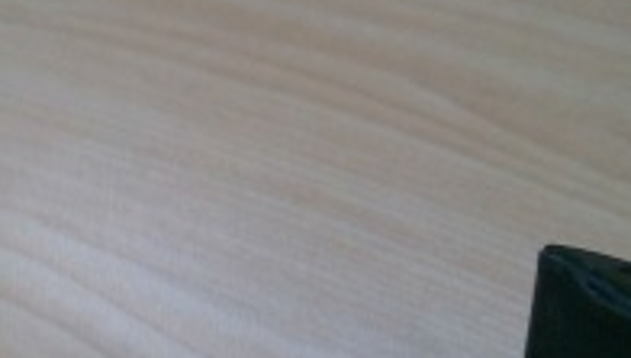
need distance the surface at (362, 237) to the surface at (416, 85)
I need it in millimetres. No need to be exact. Answer: approx. 60 mm
What's the distance to the surface at (416, 85) from the camera position (millimetres)? No need to be exact. Answer: approx. 229 mm
need distance the surface at (442, 62) to the surface at (336, 30)
I need it in millimetres. No need to be exact. Answer: approx. 37 mm
How much is the distance from the surface at (178, 108) to the surface at (133, 98) (millimetres)? No need to be exact. Answer: approx. 16 mm
Say whether the surface at (133, 98) sits closer to the lens than the surface at (362, 237) does. Answer: no
